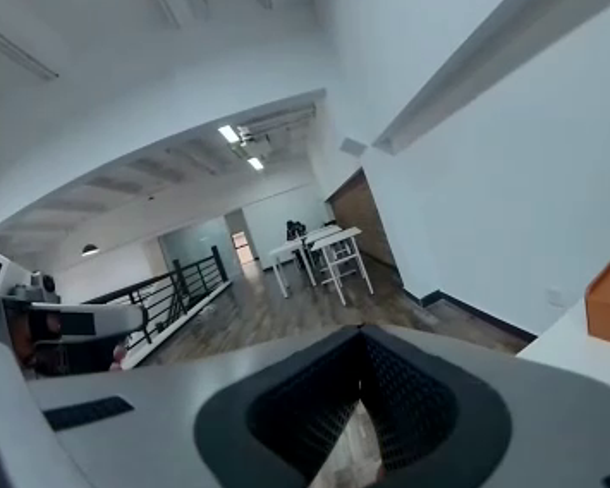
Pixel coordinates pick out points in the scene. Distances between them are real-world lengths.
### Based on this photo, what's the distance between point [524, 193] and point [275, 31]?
about 2.47 metres

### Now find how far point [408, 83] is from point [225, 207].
about 4.48 metres

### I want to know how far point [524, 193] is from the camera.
about 0.82 metres

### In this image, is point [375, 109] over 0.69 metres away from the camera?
yep

